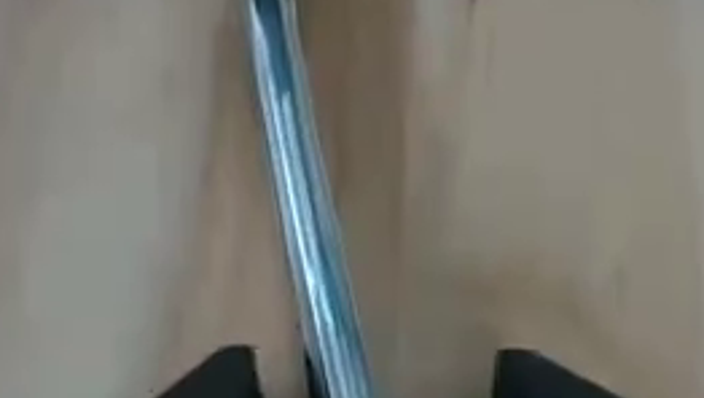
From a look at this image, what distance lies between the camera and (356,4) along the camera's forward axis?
5.33 inches

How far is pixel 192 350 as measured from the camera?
10.9cm

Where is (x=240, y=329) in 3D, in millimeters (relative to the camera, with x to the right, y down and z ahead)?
(-15, 17, 111)

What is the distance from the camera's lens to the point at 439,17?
0.449 feet

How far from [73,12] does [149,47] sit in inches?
0.50

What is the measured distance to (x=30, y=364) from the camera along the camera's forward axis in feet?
0.34

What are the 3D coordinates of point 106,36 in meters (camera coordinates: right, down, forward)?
(-0.036, -0.024, 0.126)

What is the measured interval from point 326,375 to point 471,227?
30mm

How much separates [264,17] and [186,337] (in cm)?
5.1

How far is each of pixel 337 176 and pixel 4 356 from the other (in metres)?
0.05

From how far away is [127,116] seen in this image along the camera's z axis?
122mm

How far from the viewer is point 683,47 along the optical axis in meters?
0.14

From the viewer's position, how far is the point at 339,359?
0.361ft

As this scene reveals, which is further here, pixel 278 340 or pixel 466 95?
pixel 466 95

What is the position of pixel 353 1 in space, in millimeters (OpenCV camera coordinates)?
(0, -30, 136)

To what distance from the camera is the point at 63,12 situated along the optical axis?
0.13 metres

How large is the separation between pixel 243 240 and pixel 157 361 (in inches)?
0.78

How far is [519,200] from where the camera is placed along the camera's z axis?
4.96 inches
